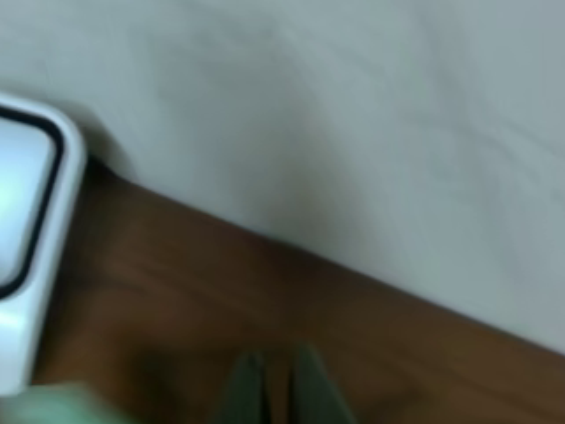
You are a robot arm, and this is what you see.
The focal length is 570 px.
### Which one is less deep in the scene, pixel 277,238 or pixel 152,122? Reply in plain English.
Closer: pixel 152,122

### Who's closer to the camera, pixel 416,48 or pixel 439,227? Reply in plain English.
Pixel 416,48 is nearer.

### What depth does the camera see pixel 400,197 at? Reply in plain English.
It's roughly 31.9 centimetres from the lens.

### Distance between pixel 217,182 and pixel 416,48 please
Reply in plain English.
About 14.9 centimetres, straight-line.

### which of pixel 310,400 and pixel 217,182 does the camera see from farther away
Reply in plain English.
Probably pixel 217,182.

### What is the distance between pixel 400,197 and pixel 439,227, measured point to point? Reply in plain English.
It comes to 3.4 centimetres.

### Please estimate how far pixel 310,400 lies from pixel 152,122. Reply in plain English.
Somewhere around 26.1 centimetres.

